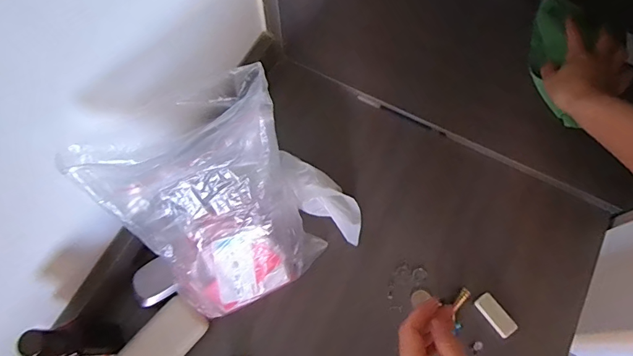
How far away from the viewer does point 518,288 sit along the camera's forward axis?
20.07 inches

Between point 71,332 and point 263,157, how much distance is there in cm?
25.6

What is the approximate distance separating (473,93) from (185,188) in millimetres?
424

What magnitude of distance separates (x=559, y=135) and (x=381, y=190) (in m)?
0.247

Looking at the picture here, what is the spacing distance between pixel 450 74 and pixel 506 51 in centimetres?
9.3

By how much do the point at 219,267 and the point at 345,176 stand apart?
205 millimetres

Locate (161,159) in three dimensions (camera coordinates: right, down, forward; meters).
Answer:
(-0.120, -0.014, 0.336)

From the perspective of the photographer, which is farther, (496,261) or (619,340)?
(619,340)

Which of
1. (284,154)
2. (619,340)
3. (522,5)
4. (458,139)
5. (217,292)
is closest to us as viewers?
(217,292)

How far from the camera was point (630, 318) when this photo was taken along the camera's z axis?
3.687ft

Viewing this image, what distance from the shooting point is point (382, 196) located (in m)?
0.557

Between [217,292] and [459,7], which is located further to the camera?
[459,7]

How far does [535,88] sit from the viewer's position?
23.46 inches

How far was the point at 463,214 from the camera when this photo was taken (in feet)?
1.772

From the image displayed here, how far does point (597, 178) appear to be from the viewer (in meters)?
0.553

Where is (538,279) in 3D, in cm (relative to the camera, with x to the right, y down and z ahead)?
(26.0, 11.9, 51.0)

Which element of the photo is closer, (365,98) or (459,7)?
(365,98)

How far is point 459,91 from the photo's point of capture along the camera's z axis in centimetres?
61.0

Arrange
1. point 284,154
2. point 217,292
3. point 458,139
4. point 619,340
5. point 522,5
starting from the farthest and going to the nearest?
point 619,340, point 522,5, point 458,139, point 284,154, point 217,292

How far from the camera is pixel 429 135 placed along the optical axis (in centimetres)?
58.4

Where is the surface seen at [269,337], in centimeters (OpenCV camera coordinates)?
(-5.5, 18.7, 51.0)

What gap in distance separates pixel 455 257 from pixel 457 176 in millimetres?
103

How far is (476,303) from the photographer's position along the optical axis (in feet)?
1.665
